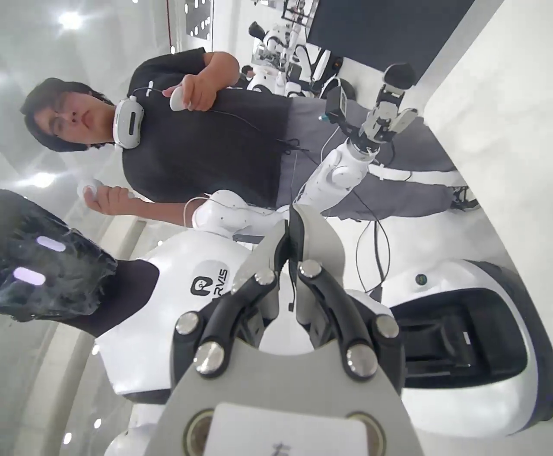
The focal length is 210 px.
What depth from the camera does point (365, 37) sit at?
1.21 meters

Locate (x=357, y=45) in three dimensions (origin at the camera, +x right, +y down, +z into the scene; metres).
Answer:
(0.456, -1.079, 1.241)

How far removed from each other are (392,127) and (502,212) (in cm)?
24.3

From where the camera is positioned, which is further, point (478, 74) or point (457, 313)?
point (457, 313)

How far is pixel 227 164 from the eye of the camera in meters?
0.69

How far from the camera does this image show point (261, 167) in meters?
0.71

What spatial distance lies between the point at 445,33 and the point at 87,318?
2030mm

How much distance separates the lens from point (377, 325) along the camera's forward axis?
70 mm

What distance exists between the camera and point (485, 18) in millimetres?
990

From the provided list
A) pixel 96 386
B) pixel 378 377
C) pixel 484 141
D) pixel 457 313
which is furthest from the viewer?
pixel 96 386

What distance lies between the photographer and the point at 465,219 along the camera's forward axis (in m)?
0.91

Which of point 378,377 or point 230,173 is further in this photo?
point 230,173

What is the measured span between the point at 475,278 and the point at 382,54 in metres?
1.39

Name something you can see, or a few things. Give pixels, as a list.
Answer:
- thin black zip tie (291, 307)

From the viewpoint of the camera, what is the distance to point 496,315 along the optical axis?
55.5 centimetres

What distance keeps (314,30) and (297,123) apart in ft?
3.13

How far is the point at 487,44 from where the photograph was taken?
39.8 centimetres

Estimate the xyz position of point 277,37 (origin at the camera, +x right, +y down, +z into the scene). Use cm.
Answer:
(-10.1, -264.3, 289.7)
